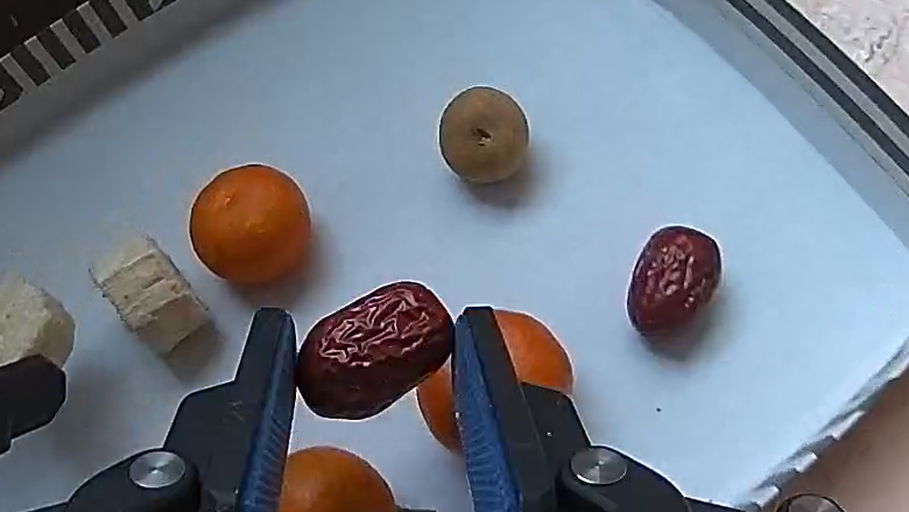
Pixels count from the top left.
Query: Which horizontal direction must the tangerine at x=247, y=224 itself travel to be centred in the picture?
Result: right
Query: Is the tangerine skinnier than 0.016 metres?
Result: No.
Query: Judging by the image, which way, down or up, should the tangerine go to reach the red date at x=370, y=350?
Result: down
Query: If a person carried the tangerine to the red date, would they be moving it farther from the camera or closer to the camera?
Result: closer
